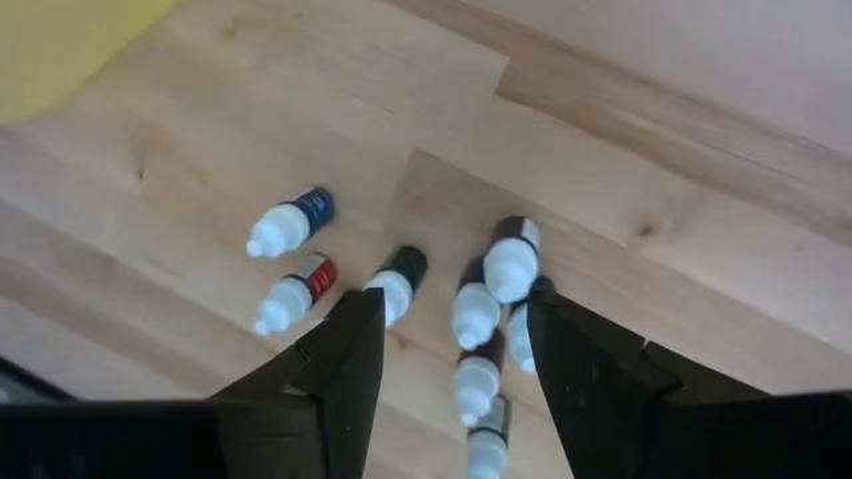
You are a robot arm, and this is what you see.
1. right or left: where does the white cap located at x=477, y=373 have to go to get to the small bottle located at x=294, y=220?
Left.
2. For the gripper to back away from the white cap located at x=477, y=373, is the correct image-space direction up or down?
Up.
3. Which direction in the image, down or up, should the small bottle located at x=294, y=220 be moved toward the white cap located at x=477, y=373?
Down.
4. Would the fingertips end up beyond the small bottle located at x=294, y=220 if the gripper moved forward exactly 10 cm?
Yes.
